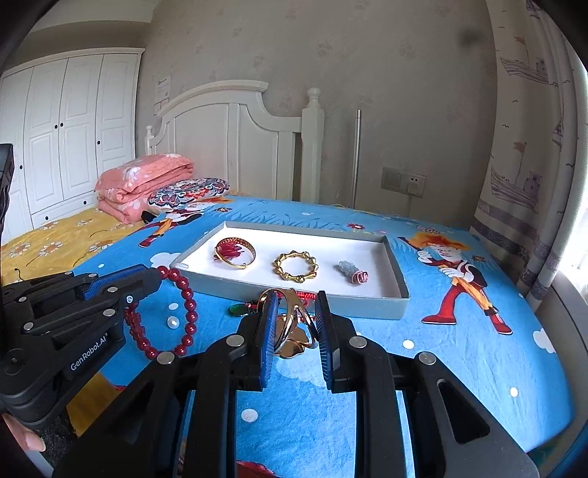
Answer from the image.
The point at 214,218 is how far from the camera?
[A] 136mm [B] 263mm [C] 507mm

C

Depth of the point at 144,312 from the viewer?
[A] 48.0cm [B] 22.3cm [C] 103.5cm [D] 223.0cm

B

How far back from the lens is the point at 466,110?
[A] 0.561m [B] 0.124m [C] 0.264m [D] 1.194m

A

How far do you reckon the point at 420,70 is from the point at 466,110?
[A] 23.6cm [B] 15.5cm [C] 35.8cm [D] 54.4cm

A

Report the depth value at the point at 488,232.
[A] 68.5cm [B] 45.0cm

B

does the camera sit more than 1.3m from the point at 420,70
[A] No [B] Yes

A

